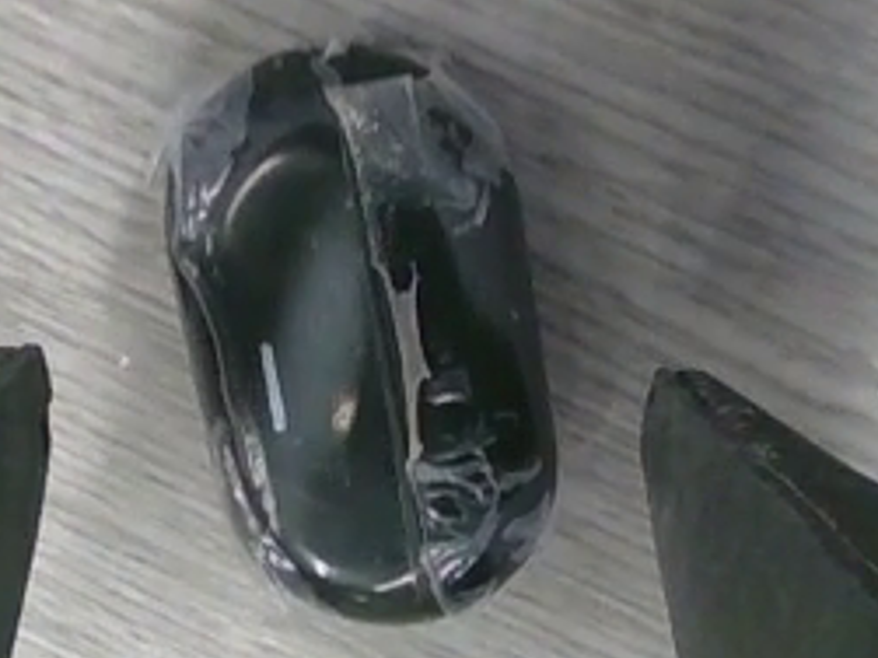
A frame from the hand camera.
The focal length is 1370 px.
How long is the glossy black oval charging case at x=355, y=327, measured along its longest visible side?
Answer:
Approximately 0.06 meters
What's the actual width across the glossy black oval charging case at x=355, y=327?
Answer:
Approximately 0.03 meters
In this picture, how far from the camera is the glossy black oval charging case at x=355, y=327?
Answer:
Approximately 0.12 meters
